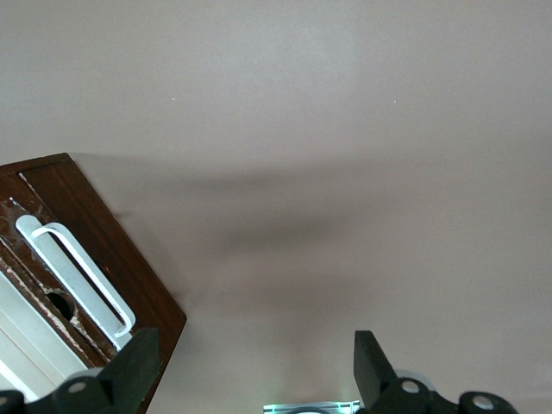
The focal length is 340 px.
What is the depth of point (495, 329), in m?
0.634
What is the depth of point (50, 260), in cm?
39.8
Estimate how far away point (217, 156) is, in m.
0.529
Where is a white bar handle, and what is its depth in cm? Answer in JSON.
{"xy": [82, 275], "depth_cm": 42.3}
